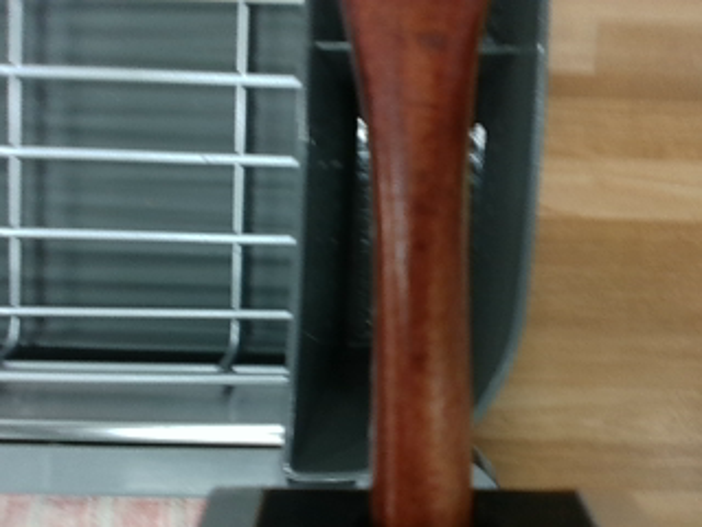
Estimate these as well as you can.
Of pixel 58,277 and pixel 503,253, which one is farther from the camera?
=> Pixel 58,277, it's more distant.
Q: distance between pixel 235,277 and pixel 606,433 in cm?
=> 19.3 cm
Which one's further back, pixel 224,187 or pixel 31,420?
=> Pixel 224,187 is farther.
Looking at this photo, what's the depth of pixel 235,277 in cm?
=> It's roughly 26.3 cm from the lens.
Please estimate how far pixel 224,187 lies from pixel 58,277. Use cm.
=> Best guess: 7.8 cm.
Out of pixel 606,433 and pixel 268,69, which one is the farther away?
=> That would be pixel 606,433.
